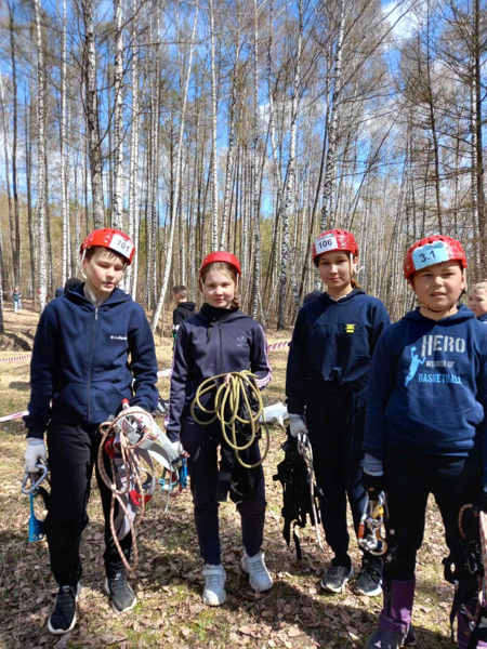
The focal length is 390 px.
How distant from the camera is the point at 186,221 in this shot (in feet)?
69.8

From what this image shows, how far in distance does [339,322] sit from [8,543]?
291 cm

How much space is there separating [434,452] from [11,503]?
3.52m

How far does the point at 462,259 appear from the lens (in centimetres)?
175

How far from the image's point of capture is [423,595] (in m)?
2.40

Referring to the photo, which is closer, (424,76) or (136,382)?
(136,382)

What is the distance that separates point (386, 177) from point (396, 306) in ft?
29.1

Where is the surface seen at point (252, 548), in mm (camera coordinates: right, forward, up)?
(56, 2393, -1369)

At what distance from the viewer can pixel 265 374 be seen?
2422mm

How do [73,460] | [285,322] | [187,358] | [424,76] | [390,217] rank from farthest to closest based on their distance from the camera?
[390,217]
[285,322]
[424,76]
[187,358]
[73,460]

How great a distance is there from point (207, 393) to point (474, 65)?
36.2 feet

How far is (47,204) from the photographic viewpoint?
15.4 m

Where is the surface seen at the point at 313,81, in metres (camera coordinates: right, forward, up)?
(2.40, 13.51, 8.36)

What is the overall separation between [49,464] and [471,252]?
35.6 ft

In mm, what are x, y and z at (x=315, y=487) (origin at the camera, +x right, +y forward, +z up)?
(432, 2355, -978)

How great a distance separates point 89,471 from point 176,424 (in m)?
0.51

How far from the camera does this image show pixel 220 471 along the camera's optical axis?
2238 millimetres

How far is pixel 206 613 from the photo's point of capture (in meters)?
2.23

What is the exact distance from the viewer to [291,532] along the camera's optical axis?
118 inches

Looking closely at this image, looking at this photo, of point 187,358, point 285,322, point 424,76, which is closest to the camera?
point 187,358

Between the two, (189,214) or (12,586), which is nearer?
(12,586)

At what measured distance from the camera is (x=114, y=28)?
563 cm

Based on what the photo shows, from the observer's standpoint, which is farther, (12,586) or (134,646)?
(12,586)
